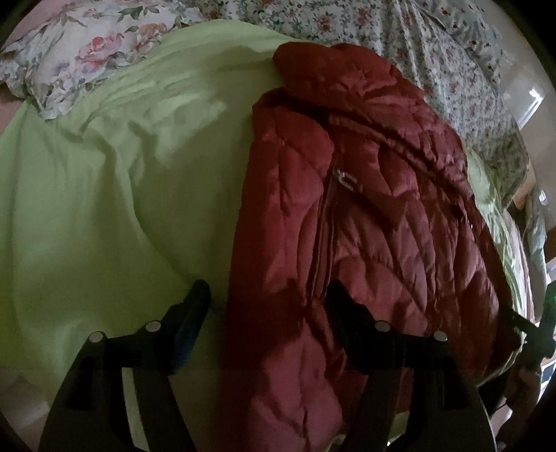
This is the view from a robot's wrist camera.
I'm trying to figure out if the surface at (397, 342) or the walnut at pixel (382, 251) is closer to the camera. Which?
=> No walnut in view, so I can't say.
From where this photo was taken, how far away is the red quilted jacket at pixel (365, 226) (cm)?
=> 17.8 centimetres
Could you work out the distance between the surface at (160, 307) and the rumpled light green sheet at pixel (104, 209) (cm)?
=> 9.5 centimetres
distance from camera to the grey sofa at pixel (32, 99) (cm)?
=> There isn't a grey sofa in this view.
